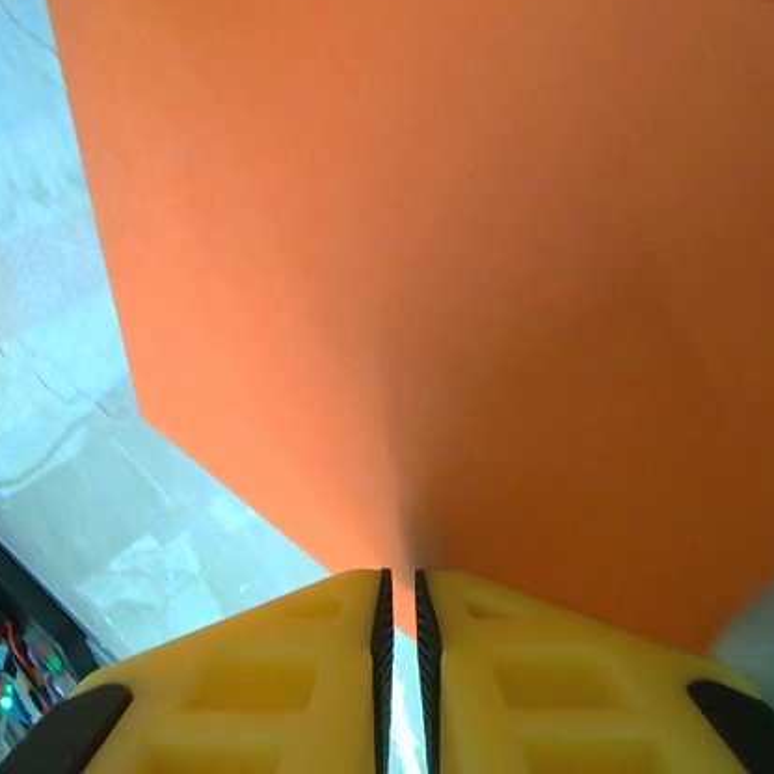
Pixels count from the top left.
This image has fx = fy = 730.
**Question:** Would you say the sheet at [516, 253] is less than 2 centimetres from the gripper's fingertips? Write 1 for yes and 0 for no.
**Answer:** 0

